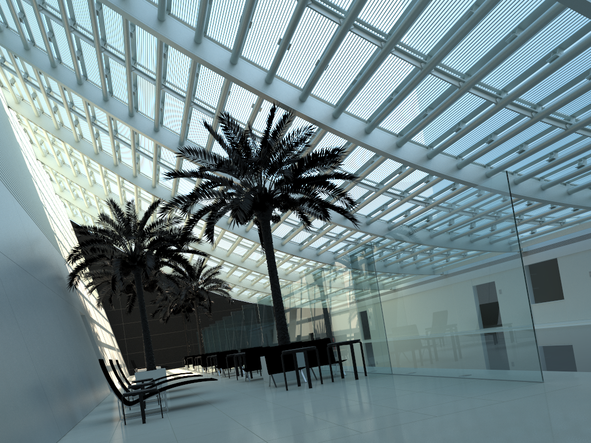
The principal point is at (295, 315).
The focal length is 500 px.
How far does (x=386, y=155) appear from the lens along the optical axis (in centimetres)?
1364

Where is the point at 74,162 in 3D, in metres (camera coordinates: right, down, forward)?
(-11.91, -8.21, 27.15)

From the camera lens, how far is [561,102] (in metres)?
10.6

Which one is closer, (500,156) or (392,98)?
(392,98)

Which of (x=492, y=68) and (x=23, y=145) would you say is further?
(x=23, y=145)

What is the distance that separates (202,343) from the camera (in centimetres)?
3092

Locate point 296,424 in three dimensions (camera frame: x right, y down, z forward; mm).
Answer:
(10, 1269, 5848)

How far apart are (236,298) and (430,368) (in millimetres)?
35185

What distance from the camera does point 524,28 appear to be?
9.32 metres

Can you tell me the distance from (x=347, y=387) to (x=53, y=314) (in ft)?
24.6

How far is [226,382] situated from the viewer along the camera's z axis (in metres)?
14.8

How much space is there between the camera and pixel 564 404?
15.5 feet

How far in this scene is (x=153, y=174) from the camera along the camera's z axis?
22003 mm

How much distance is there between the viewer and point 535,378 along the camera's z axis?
20.4ft

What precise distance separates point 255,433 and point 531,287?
2006cm

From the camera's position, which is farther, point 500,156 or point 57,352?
point 500,156

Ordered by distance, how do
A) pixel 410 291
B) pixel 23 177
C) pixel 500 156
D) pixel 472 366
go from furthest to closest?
pixel 23 177 > pixel 500 156 > pixel 410 291 > pixel 472 366

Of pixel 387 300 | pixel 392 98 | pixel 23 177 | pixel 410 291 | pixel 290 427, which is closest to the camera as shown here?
pixel 290 427

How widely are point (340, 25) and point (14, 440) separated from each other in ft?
31.1

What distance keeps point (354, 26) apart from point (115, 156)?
49.5 feet

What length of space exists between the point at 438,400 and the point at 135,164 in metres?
19.7

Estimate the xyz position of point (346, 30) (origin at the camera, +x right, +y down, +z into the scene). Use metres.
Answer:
(1.02, -5.74, 10.14)

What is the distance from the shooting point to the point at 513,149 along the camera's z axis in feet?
43.9
